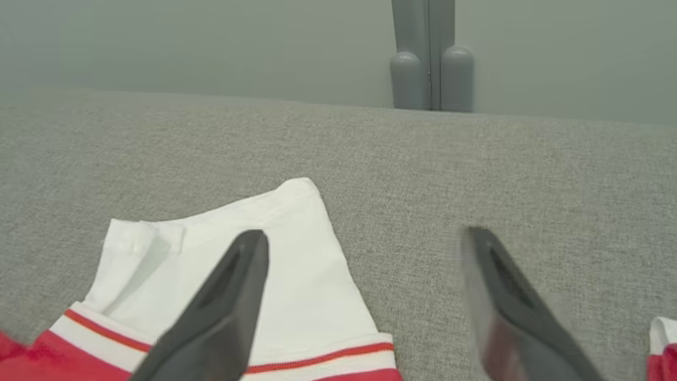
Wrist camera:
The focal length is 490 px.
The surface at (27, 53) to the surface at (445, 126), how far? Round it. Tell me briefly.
Around 70 cm.
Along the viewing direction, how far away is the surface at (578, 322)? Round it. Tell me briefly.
Maybe 19 cm.
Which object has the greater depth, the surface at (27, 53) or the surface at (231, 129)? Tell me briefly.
That would be the surface at (27, 53).
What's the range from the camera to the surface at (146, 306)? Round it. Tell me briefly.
It's roughly 22 cm from the lens.
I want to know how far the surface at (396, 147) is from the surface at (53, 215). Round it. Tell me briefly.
Roughly 20 cm.
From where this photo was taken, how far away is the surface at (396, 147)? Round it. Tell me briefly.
It's 28 cm away.
